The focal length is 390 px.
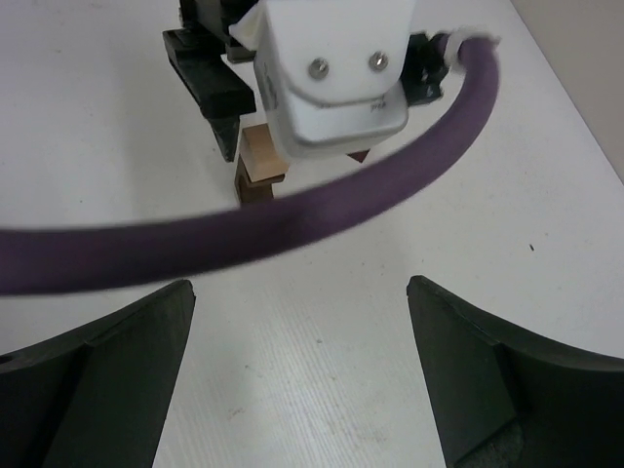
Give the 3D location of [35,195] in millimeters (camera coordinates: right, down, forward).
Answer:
(-221, -33, 302)

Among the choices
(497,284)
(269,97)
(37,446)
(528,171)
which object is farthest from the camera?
(528,171)

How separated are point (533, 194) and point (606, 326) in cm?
16.1

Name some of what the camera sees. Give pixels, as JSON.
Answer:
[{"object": "cable", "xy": [244, 239]}]

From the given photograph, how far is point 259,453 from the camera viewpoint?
288mm

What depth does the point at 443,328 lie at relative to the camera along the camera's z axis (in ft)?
0.36

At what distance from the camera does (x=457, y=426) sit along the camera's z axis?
3.88 inches

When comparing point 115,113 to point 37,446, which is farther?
point 115,113

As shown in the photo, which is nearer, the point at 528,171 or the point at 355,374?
the point at 355,374

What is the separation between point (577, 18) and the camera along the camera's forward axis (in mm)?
468

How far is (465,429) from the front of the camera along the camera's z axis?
9.3 cm

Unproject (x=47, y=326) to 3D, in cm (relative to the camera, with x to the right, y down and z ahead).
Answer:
(-19.4, 6.5, 27.7)

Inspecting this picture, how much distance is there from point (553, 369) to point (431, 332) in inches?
2.40

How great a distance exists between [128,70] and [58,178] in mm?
122

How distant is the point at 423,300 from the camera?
0.13 metres

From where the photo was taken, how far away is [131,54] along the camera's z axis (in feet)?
1.18

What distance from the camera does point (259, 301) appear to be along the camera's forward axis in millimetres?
323

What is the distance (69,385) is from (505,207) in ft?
1.45
